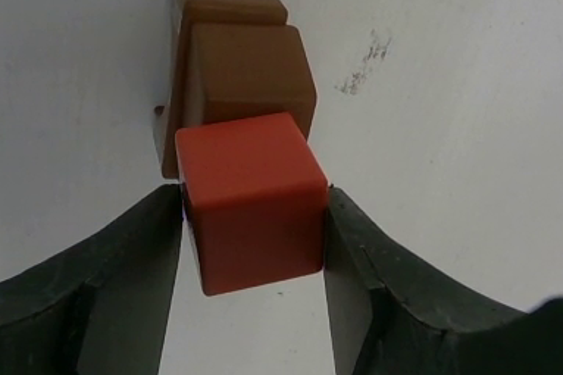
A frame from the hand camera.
L/R offset to the red cube near <252, 199> from the tips? Reply in plain English.

For the red cube near <252, 199>: 2 millimeters right.

Measured only along the gripper's pointing direction, how far away from the fingertips is the brown blocks near <247, 68>? Reply in plain English.

Around 24 millimeters forward.

